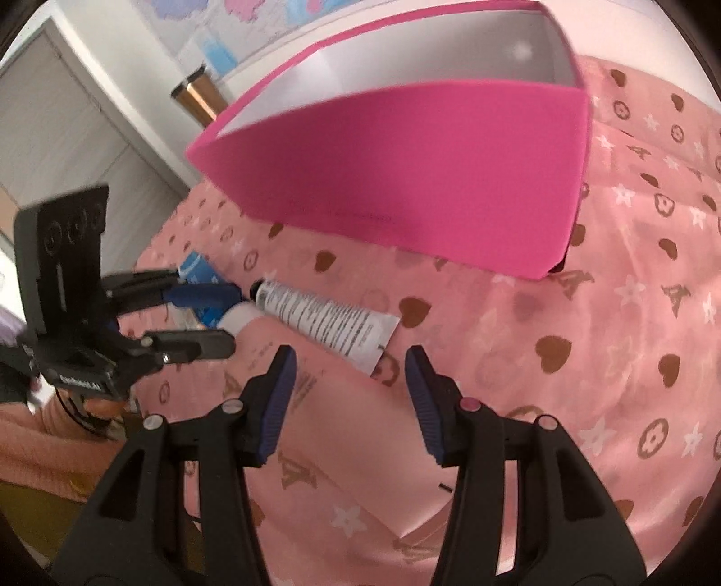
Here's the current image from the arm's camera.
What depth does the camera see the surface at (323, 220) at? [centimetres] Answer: 19.4 cm
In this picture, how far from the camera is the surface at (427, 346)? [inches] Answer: 5.2 in
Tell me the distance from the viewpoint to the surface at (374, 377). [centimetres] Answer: 13.6 cm
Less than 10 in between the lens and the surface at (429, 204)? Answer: yes
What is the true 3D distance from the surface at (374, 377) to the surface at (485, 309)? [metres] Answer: 0.066 m
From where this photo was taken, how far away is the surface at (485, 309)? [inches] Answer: 5.0 in
